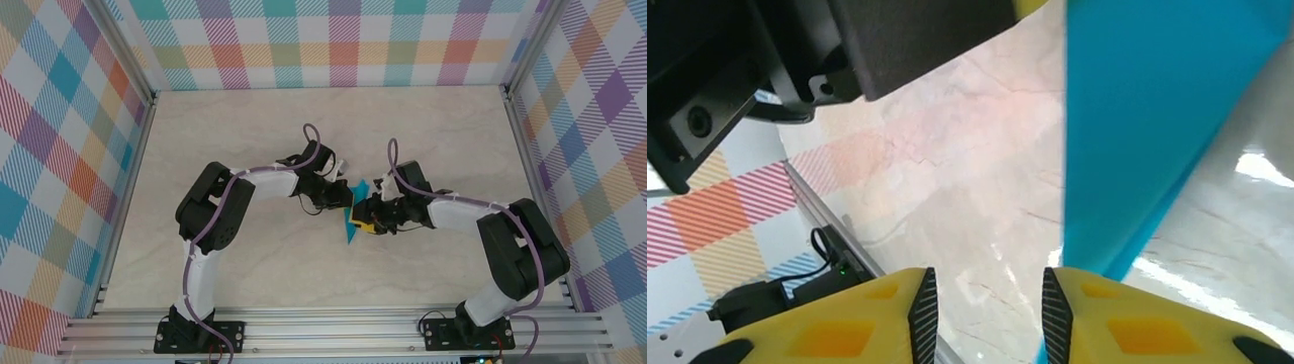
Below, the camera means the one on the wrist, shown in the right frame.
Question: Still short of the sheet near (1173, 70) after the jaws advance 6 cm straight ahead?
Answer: no

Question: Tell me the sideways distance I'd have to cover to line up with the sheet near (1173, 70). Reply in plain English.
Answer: My estimate is 4.0 cm to the right.

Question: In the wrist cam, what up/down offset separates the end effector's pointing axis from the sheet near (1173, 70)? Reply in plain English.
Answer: 3.8 cm up relative to the gripper axis.

